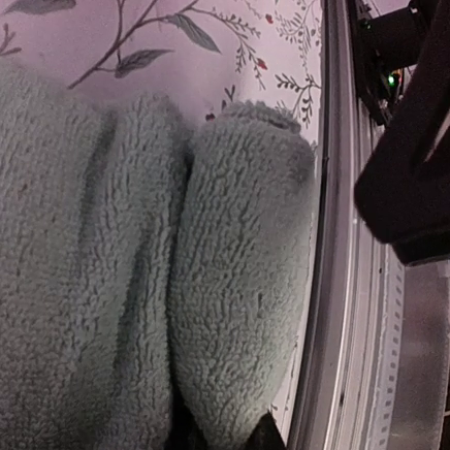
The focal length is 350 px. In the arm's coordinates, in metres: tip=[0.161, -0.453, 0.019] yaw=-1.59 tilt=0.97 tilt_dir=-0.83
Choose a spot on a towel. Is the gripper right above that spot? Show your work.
Towel: at (39, 196)
Spot straight below the gripper: (201, 410)
Gap right in the image: about -0.052 m
Gap up in the image: about 0.058 m
Image right, in the arm's axes = (cos(yaw), sin(yaw)) = (cos(-1.59), sin(-1.59)) = (-0.019, -1.000)
Image up, in the arm's axes = (-sin(yaw), cos(yaw)) = (1.000, -0.019)
Move = gap right * image right + gap up * image up = -0.052 * (-0.019, -1.000) + 0.058 * (1.000, -0.019) = (0.059, 0.051) m
Goal = tip + move = (0.161, -0.453) + (0.059, 0.051) = (0.220, -0.402) m
Length of the move = sqrt(0.059^2 + 0.051^2) = 0.078 m
Lined up (within 0.02 m)? 0.078 >= 0.02, so no
